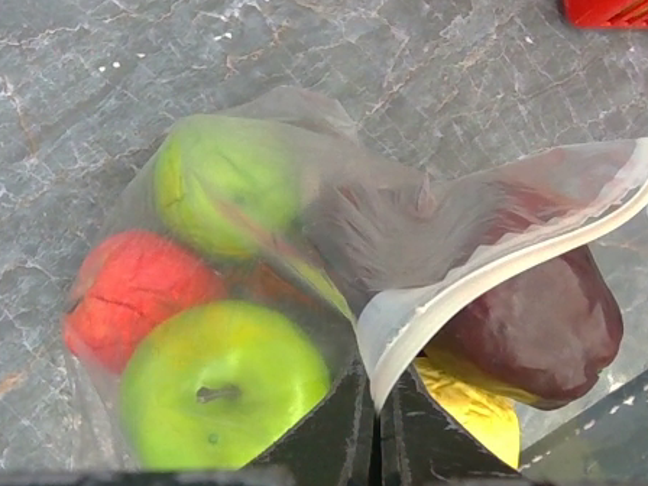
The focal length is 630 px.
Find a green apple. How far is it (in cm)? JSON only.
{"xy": [226, 378], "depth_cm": 22.3}
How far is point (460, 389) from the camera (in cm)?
24.1
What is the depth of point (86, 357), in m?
0.289
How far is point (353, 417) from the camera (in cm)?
10.0
